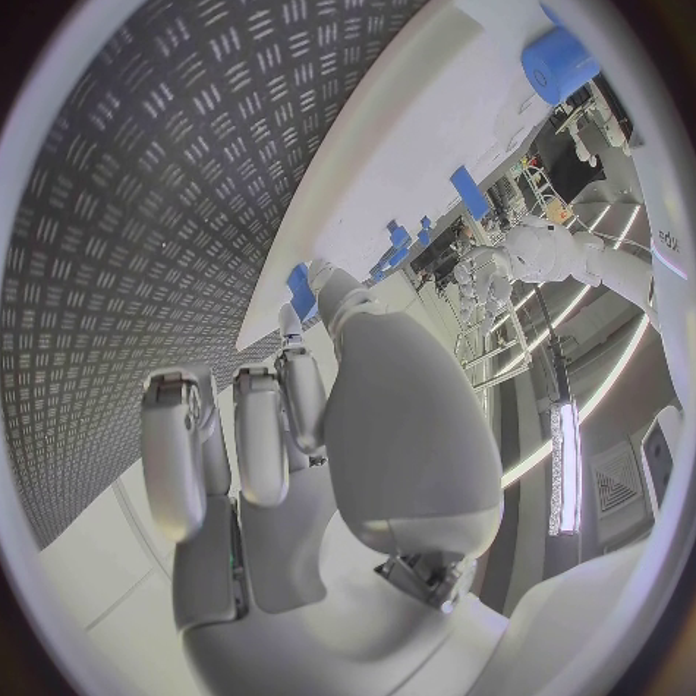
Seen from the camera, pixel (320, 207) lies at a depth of 0.08 m.
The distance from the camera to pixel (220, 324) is 0.12 m.
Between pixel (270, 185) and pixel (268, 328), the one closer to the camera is pixel (270, 185).
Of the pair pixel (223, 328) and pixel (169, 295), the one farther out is pixel (223, 328).
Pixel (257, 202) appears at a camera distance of 0.07 m.
